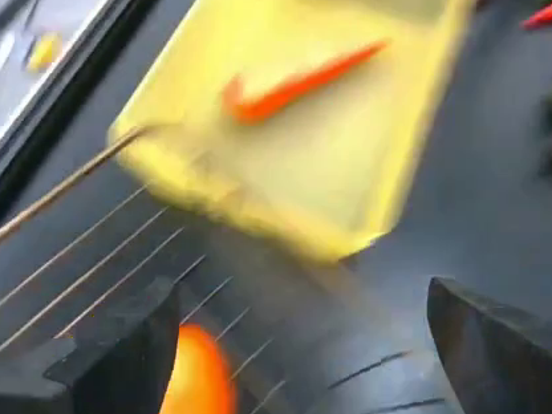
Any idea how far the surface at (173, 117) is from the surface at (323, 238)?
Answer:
The distance from the surface at (173, 117) to the surface at (323, 238) is 15.7cm.
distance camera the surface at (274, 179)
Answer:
The camera is separated from the surface at (274, 179) by 33.8cm.
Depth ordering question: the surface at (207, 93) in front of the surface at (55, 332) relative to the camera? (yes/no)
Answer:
no
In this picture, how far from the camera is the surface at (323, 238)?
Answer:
The scene depth at the surface at (323, 238) is 27.1cm.
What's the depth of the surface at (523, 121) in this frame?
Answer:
Measured from the camera, the surface at (523, 121) is 36.2cm away.
